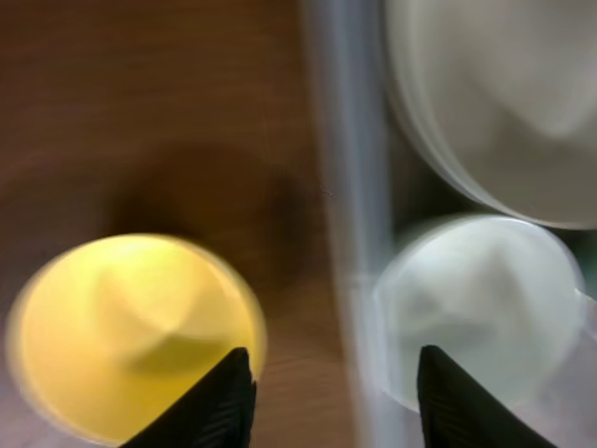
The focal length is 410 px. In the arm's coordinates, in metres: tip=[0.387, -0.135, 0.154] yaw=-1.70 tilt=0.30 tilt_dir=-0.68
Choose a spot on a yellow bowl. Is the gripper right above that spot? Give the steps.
Yellow bowl: pixel (137, 309)
Going straight down, the gripper lands at: (298, 226)
Offset right in the image ~ -0.100 m
Offset up in the image ~ -0.048 m
Image right, in the arm's axes = (cos(yaw), sin(yaw)) = (cos(-1.70), sin(-1.70)) = (-0.129, -0.992)
Image up, in the arm's axes = (-sin(yaw), cos(yaw)) = (0.992, -0.129)
Move = offset right * image right + offset up * image up = -0.100 * (-0.129, -0.992) + (-0.048) * (0.992, -0.129) = (-0.035, 0.105) m
New position = tip + move = (0.387, -0.135) + (-0.035, 0.105) = (0.352, -0.030) m
Length of the move = sqrt((-0.035)**2 + 0.105**2) = 0.111 m
Lined up (within 0.02 m)? 0.111 >= 0.02, so no
